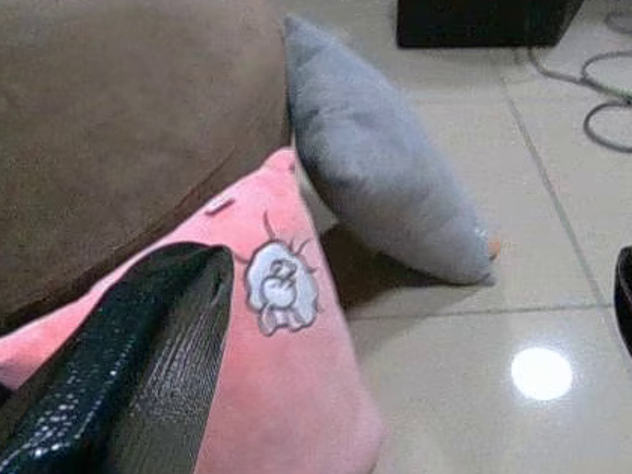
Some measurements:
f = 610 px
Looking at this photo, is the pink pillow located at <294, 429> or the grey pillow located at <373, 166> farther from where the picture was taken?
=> the grey pillow
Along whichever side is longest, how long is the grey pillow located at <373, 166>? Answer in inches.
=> approx. 15.9 in
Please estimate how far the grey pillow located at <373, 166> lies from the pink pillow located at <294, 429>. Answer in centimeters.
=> approx. 27.1 cm
